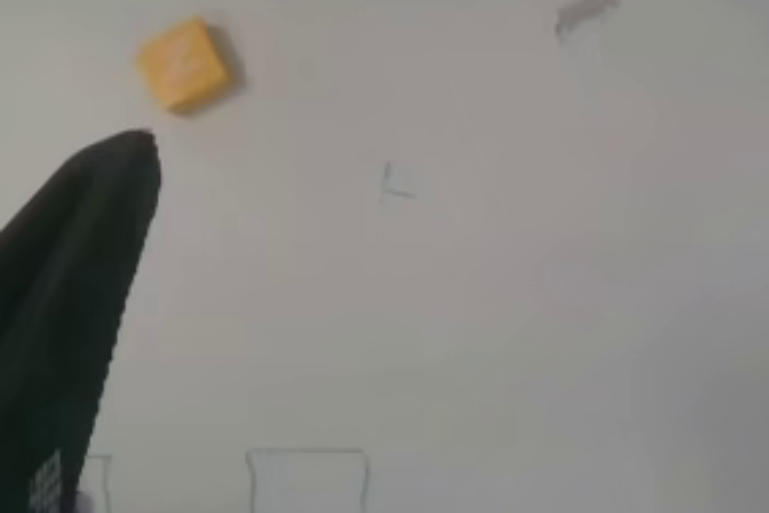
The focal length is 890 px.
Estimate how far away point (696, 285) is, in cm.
36.1
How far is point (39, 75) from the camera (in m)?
0.385
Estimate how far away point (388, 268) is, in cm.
36.9
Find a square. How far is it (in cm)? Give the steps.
Location: (306, 481)
Edges: (251, 510), (366, 504)
Apparent size = √((366 - 251)² + (510 - 504)²) = 115 px
Real size ≈ 4.8 cm
Depth = focal length × real size / apparent size = 890 × 4.8 / 115 = 37.1 cm
